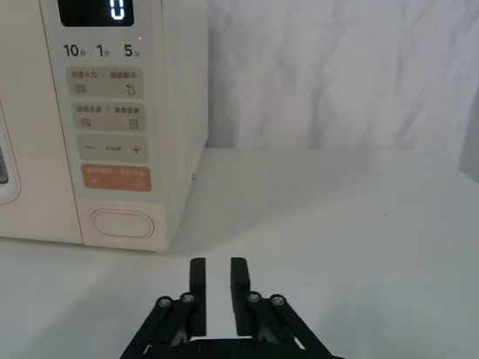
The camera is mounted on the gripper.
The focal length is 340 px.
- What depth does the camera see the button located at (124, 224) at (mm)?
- 312 millimetres
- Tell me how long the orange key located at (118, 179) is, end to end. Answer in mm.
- 58 millimetres
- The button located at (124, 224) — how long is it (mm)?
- 57 millimetres
